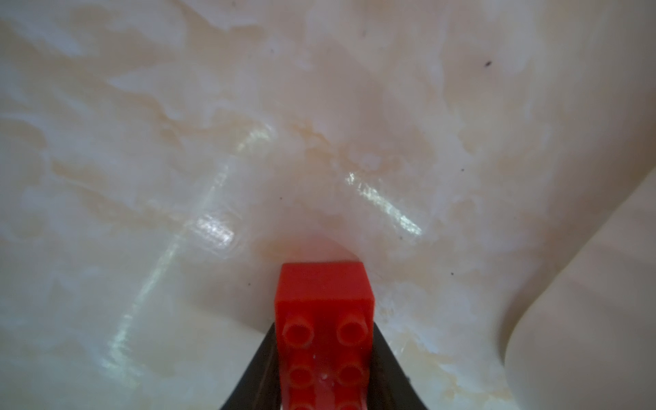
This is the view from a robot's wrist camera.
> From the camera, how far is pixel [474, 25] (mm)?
That's 70 mm.
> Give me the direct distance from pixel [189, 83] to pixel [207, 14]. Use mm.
It comes to 18 mm.
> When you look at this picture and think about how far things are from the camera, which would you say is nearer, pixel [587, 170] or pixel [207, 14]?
Going with pixel [207, 14].
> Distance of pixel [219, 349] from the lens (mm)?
Roughly 98 mm from the viewpoint.
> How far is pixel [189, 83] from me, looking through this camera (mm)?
Depth: 68 mm.
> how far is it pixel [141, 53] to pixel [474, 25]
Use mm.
Straight line: 99 mm.
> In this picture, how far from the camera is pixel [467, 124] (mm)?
Depth: 79 mm.
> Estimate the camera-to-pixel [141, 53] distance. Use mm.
65 mm from the camera.
